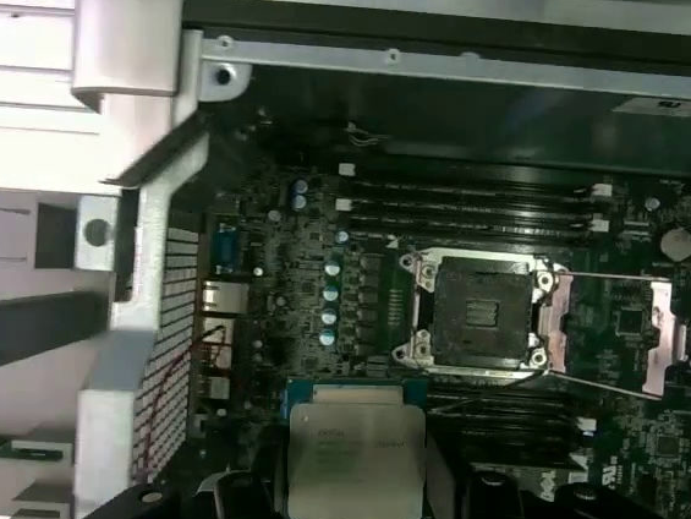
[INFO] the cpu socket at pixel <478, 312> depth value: 29.7 centimetres.
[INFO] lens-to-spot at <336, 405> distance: 15.2 centimetres.
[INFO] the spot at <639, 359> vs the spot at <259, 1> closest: The spot at <259, 1>.
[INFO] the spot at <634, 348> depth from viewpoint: 30.4 centimetres.
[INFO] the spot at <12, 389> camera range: 29.5 centimetres.
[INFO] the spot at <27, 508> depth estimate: 28.1 centimetres.
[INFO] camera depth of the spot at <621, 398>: 30.3 centimetres.
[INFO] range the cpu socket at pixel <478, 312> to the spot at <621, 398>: 10.5 centimetres.
